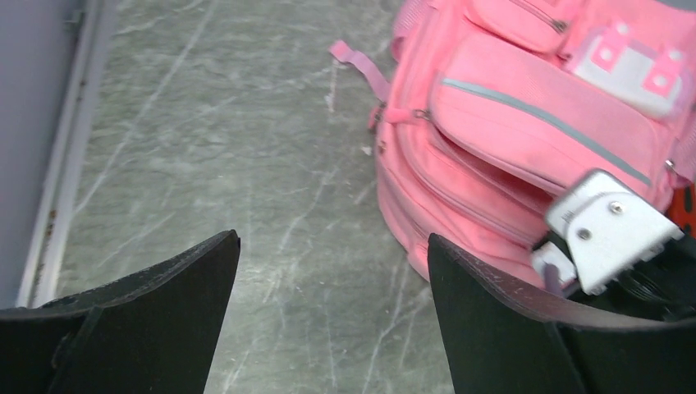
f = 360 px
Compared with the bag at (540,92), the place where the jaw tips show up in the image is lower.
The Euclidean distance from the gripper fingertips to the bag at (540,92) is 29.6cm.
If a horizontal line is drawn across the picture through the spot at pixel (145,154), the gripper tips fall below it.
